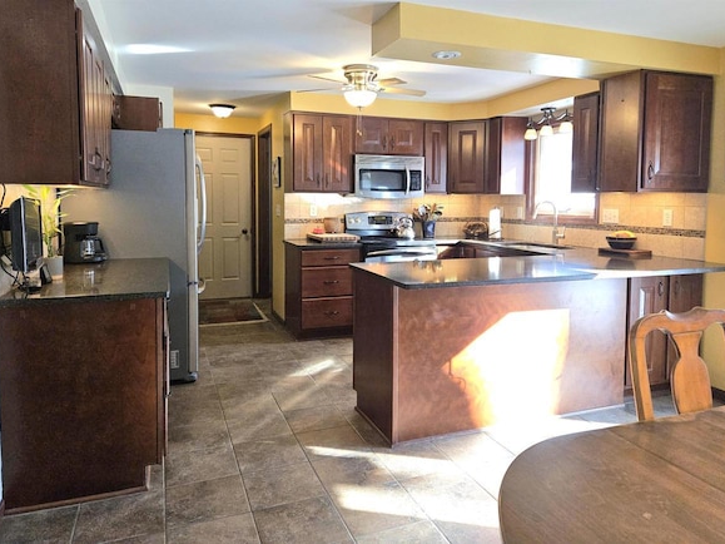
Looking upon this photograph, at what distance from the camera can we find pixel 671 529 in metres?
0.93

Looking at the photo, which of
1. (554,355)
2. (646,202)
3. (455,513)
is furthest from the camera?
(646,202)

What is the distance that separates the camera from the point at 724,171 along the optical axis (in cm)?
363

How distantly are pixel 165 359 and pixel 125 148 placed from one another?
1.68 metres

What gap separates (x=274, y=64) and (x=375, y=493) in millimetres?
3215

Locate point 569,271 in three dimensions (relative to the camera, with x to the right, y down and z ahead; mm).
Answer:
(1159, -3, 3250)

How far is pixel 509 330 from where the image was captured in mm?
3149

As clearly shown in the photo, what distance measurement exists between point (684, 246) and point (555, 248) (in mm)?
1115

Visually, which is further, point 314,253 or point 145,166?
point 314,253

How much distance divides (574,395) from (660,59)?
212cm

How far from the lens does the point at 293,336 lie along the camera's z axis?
543cm

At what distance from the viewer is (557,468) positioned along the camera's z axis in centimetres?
114

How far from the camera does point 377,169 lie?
577 cm

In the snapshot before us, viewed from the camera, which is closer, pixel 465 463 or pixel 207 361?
pixel 465 463

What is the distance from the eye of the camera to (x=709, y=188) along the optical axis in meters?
3.74

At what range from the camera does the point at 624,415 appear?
3357 millimetres

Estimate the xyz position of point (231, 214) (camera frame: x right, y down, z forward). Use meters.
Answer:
(-1.66, -0.72, 7.43)

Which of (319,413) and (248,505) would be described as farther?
(319,413)

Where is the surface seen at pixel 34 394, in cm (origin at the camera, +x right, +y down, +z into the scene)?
(-131, 49, 236)

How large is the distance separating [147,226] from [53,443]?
1808mm

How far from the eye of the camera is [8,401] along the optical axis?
2.33 metres

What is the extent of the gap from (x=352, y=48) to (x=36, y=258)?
238 centimetres

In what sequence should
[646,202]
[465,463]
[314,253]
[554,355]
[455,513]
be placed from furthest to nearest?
[314,253] > [646,202] > [554,355] > [465,463] > [455,513]
